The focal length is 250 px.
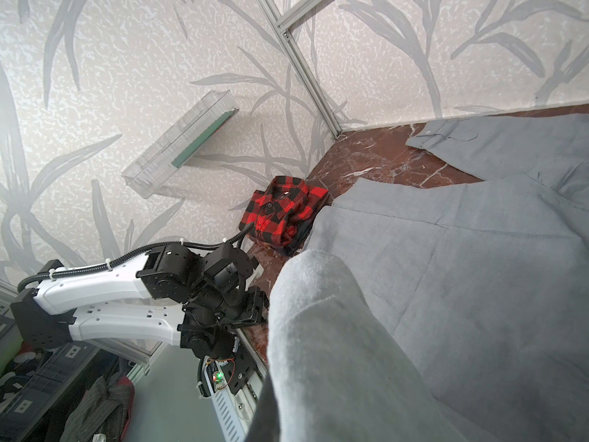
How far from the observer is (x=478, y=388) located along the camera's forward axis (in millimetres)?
310

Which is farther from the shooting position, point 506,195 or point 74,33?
point 74,33

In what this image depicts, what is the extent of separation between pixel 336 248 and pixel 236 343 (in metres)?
0.31

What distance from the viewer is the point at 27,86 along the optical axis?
534 millimetres

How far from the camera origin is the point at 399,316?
41.7 centimetres

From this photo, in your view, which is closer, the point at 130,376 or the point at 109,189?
the point at 109,189

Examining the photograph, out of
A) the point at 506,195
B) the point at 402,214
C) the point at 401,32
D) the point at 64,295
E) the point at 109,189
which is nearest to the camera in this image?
the point at 64,295

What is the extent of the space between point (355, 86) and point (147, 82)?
0.62m

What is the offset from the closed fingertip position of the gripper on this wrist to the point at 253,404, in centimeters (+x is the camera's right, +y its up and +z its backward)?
(-7.4, -27.8, -37.5)

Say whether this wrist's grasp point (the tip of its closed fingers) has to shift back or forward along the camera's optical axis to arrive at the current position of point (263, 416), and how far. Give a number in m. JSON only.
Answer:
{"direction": "back", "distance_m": 0.030}

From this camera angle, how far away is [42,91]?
0.55 metres

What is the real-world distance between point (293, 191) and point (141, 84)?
49.0cm

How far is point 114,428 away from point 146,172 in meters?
0.63

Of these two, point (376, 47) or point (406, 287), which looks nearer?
point (406, 287)

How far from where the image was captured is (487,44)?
529 millimetres

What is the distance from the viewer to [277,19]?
794 mm

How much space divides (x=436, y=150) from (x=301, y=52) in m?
0.55

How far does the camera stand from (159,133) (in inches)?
27.46

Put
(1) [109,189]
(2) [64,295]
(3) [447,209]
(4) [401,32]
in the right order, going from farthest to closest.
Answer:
(1) [109,189]
(4) [401,32]
(3) [447,209]
(2) [64,295]

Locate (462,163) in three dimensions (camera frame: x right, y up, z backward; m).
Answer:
(0.350, 0.112, -0.538)

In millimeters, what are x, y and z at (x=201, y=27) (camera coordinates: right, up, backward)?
(-267, 521, -704)

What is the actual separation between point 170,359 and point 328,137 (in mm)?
912

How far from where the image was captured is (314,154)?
100.4 centimetres

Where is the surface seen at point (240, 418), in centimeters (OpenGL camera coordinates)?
(-10.3, -35.2, -46.5)

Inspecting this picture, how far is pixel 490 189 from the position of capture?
46.3cm

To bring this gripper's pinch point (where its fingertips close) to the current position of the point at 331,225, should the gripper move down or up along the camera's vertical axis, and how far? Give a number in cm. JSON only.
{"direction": "up", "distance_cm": 3.8}

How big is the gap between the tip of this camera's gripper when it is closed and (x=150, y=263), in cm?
39.4
